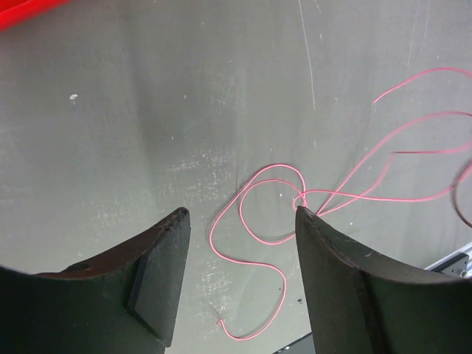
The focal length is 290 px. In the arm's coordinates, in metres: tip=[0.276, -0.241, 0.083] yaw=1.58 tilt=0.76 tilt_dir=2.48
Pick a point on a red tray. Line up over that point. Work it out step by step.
Red tray: at (18, 12)
Spot straight below the gripper: (193, 180)
Error right in the picture ≈ -0.081 m
Error up in the picture ≈ 0.093 m
Picture right, in the arm's axes = (cos(yaw), sin(yaw)) = (cos(1.58), sin(1.58)) = (-0.009, 1.000)
Picture up, in the arm's axes = (-sin(yaw), cos(yaw)) = (-1.000, -0.009)
Move = error right × picture right + error up × picture up = -0.081 × (-0.009, 1.000) + 0.093 × (-1.000, -0.009) = (-0.092, -0.082) m
New position = tip + move = (0.276, -0.241) + (-0.092, -0.082) = (0.184, -0.323) m
Distance to move = √((-0.092)² + (-0.082)²) = 0.123 m
Lined up before the move (within 0.02 m)? 0.123 ≥ 0.02, so no
